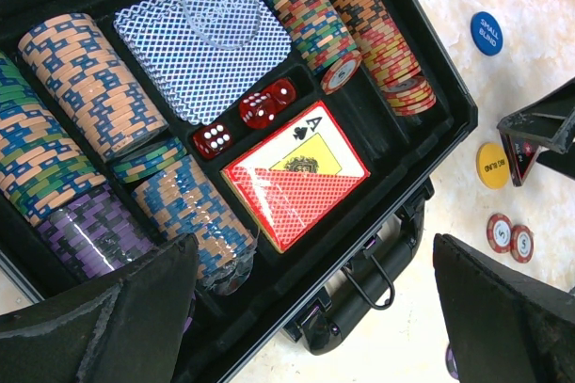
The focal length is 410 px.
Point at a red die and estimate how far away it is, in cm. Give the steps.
Location: (212, 137)
Edges: (198, 148), (227, 128)
Size in pixels = √((227 - 198)² + (148 - 128)²) = 35 px
True size ≈ 2.1 cm
Depth = focal length × true size / size in pixels = 410 × 2.1 / 35 = 24.6 cm
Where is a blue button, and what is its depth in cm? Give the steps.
Location: (486, 31)
Edges: (479, 12), (494, 55)
Size in pixels = √((494 - 479)² + (55 - 12)²) = 46 px
True size ≈ 4.9 cm
Depth = focal length × true size / size in pixels = 410 × 4.9 / 46 = 43.7 cm
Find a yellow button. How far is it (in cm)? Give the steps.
Location: (491, 158)
Edges: (493, 143), (493, 188)
Size in pixels = 188 - 143 = 45 px
True size ≈ 4.7 cm
Depth = focal length × true size / size in pixels = 410 × 4.7 / 45 = 42.8 cm
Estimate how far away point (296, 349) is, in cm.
28.6
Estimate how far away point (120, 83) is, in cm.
20.7
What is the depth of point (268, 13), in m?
0.275
